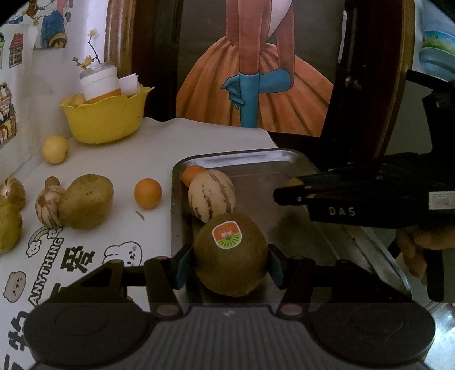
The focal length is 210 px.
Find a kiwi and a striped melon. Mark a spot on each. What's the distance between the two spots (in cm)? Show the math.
Kiwi: at (231, 256), depth ≈ 13.0 cm
Striped melon: at (210, 191), depth ≈ 19.7 cm
Gap in the image plane ≈ 4.6 cm
Depth gap = 19.7 - 13.0 = 6.7 cm
Distance = √(gap in the image plane² + depth gap²) = √(4.6² + 6.7²) = 8.1 cm
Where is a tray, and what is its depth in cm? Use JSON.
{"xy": [256, 172], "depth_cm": 30.8}
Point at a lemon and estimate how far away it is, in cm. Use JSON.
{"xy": [56, 147], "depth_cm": 27.7}
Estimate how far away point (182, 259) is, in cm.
12.2
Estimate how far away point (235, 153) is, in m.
0.33
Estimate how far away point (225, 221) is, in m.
0.15
